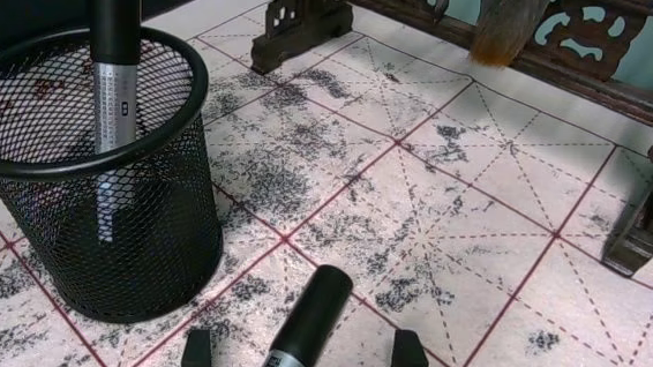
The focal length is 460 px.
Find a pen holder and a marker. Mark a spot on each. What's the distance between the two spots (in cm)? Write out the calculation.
Pen holder: at (19, 119), depth ≈ 18.4 cm
Marker: at (298, 345), depth ≈ 17.7 cm
Difference across the image ≈ 14.5 cm
Depth difference = 18.4 - 17.7 = 0.7 cm
Distance = √(difference across the image² + depth difference²) = √(14.5² + 0.7²) = 14.5 cm
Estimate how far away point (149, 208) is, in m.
0.157
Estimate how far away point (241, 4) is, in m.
0.406
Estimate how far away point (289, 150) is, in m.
0.274
